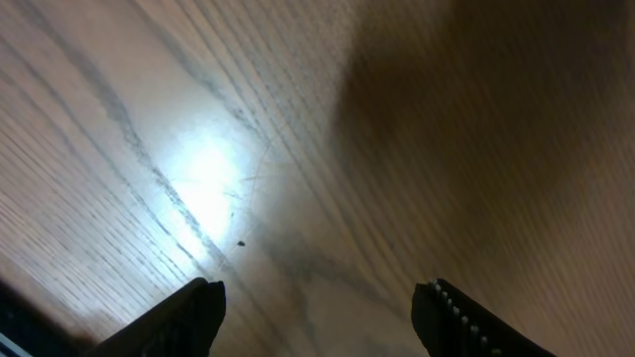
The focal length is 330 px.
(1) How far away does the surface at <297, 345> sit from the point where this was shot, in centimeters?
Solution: approximately 23 centimeters
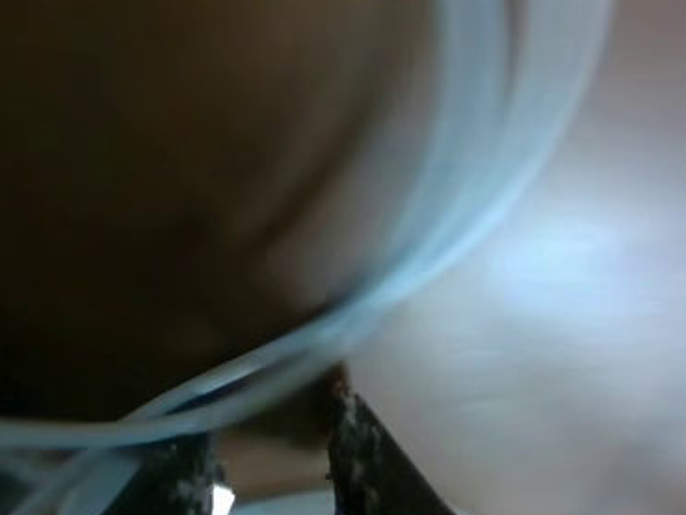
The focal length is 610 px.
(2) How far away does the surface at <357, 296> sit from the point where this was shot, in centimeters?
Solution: approximately 9 centimeters
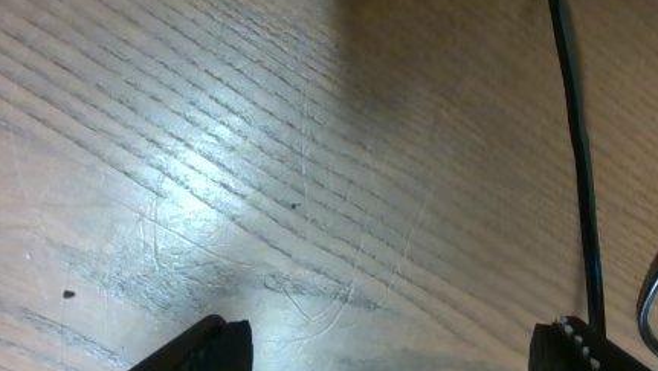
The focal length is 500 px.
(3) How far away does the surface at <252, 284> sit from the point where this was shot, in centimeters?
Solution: approximately 20 centimeters
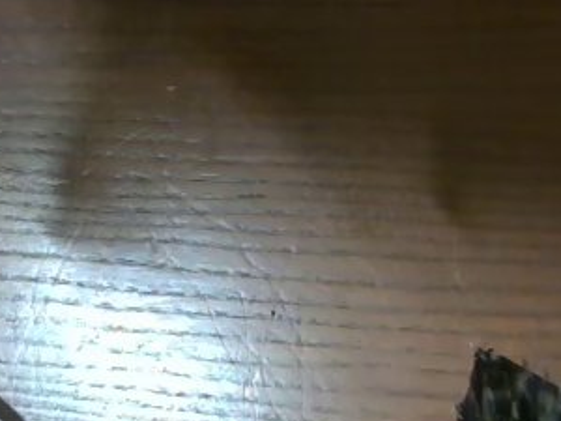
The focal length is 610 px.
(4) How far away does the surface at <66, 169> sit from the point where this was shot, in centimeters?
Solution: approximately 12 centimeters
